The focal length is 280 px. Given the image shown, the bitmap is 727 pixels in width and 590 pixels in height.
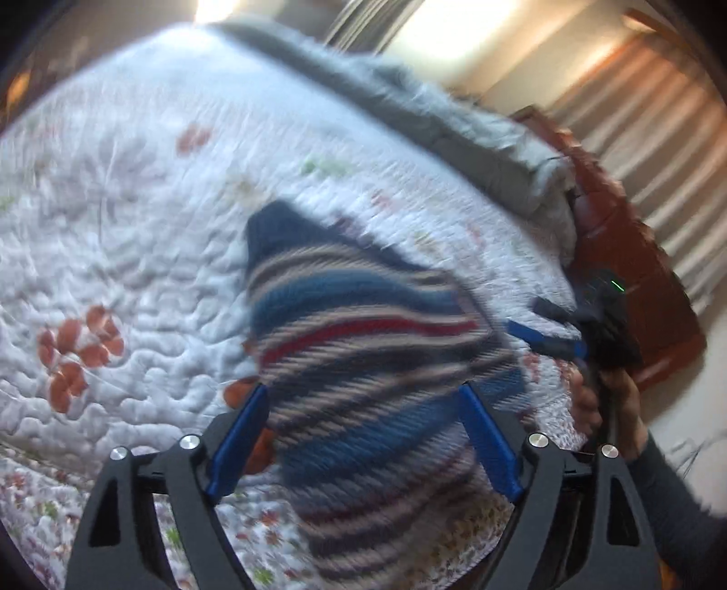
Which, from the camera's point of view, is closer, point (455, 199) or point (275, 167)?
point (275, 167)

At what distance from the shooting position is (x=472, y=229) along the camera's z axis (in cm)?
60.8

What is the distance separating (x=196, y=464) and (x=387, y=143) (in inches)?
31.64

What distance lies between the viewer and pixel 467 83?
5.001 ft

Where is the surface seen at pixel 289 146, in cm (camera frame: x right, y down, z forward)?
(-12.7, -27.7, 40.6)

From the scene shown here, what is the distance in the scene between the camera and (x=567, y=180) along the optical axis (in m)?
0.938

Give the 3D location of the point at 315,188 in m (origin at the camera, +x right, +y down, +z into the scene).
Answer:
(-0.069, -0.172, 0.366)

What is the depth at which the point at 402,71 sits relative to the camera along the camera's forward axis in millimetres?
803

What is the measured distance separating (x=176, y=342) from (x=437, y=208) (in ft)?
1.841

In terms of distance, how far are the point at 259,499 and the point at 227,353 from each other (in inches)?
4.08

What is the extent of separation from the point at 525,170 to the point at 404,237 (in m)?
0.800

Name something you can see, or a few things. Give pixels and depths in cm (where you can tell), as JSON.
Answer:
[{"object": "grey duvet", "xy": [455, 136], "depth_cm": 77.3}, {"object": "reddish wooden headboard", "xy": [636, 272]}, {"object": "floral quilt", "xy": [136, 254], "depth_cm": 16.5}, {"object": "striped knit sweater", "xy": [364, 359]}]

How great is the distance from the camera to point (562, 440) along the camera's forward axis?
384 mm

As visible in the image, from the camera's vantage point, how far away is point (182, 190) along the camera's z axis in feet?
0.742

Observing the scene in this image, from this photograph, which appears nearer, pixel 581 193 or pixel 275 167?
pixel 275 167

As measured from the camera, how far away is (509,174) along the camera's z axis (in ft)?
2.702

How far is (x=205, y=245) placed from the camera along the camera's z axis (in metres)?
0.214
